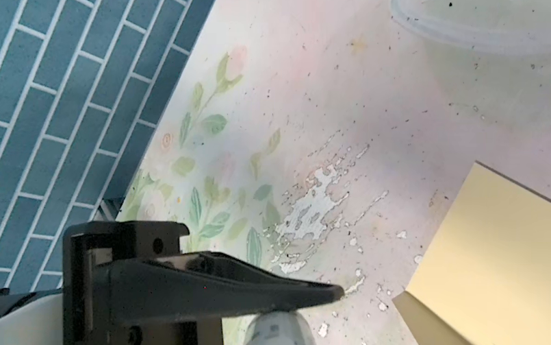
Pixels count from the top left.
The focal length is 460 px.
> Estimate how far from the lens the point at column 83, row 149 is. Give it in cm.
Approx. 72.0 centimeters.
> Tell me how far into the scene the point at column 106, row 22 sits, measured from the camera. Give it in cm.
Approx. 65.2 centimeters.
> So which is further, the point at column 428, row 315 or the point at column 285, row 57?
The point at column 285, row 57.
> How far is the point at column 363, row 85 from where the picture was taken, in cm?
Approx. 44.6 centimeters.
